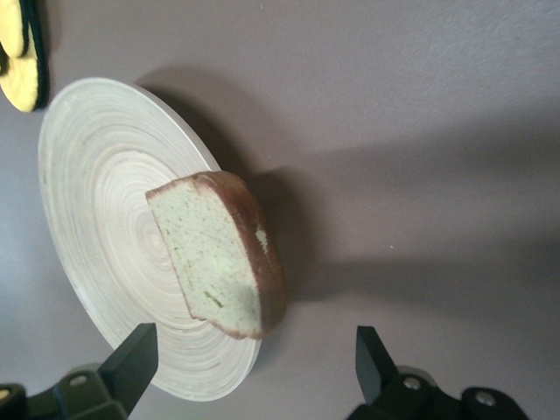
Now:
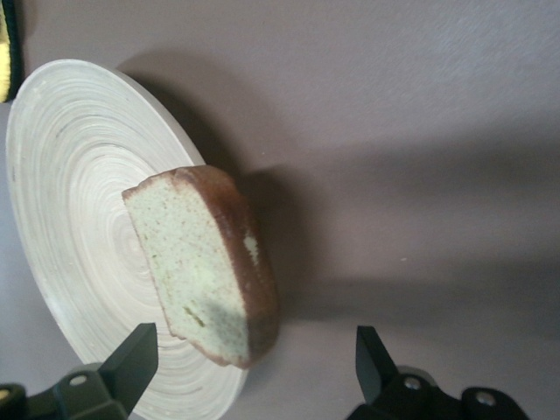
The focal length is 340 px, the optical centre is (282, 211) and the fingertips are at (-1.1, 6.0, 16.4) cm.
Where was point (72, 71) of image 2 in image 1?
[100, 87]
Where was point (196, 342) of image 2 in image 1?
[215, 321]
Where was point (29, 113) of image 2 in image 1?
[59, 123]
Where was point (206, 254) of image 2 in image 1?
[224, 245]
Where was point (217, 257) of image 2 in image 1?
[233, 247]
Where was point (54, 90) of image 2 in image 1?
[83, 103]
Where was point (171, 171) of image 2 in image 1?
[193, 176]
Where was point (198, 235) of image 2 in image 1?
[217, 230]
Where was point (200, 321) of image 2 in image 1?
[219, 302]
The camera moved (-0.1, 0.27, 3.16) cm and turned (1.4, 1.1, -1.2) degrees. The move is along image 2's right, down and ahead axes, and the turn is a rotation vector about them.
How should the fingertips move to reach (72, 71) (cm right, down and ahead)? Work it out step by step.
In image 1: (100, 87)
Lens distortion: small
Without the rotation = (100, 87) rotated by (-1.4, -1.1, 1.2) degrees = (96, 91)
Parallax in x = 96 - 72 = 24 px
Pixels from centre = 96 - 282 = -186 px
Depth = (focal length · move right - pixels from centre · move ahead) / parallax = (340 · (-0.1) - (-186) · 3.16) / 24 = (-34 - (-587.76)) / 24 = 553.76 / 24 = 23.1 cm
Right of the camera ≈ -14.5 cm
Down from the camera ≈ -9.7 cm
Offset = (right, down, depth) - fingertips = (-14.5, -9.7, 23.1) - (-1.1, 6.0, 16.4) = (-13.4, -15.7, 6.7) cm
Would the fingertips close on that exact spot? no
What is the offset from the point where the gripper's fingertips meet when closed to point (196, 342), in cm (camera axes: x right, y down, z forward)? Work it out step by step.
In image 1: (215, 321)
Lens distortion: small
Without the rotation = (215, 321) rotated by (-1.4, -1.1, 1.2) degrees = (205, 329)
Parallax in y = 329 - 342 = -13 px
Pixels from centre = 329 - 211 = 118 px
Depth = (focal length · move down - pixels from centre · move ahead) / parallax = (340 · 0.27 - 118 · 3.16) / (-13) = (91.8 - 372.88) / (-13) = -281.08 / (-13) = 21.6 cm
Right of the camera = (x - centre x) · depth / focal length = (196 - 282) · 21.6 / 340 = -5.5 cm
Down from the camera = (y - centre y) · depth / focal length = (342 - 211) · 21.6 / 340 = 8.3 cm
Offset = (right, down, depth) - fingertips = (-5.5, 8.3, 21.6) - (-1.1, 6.0, 16.4) = (-4.4, 2.3, 5.2) cm
Would the fingertips close on that exact spot? no
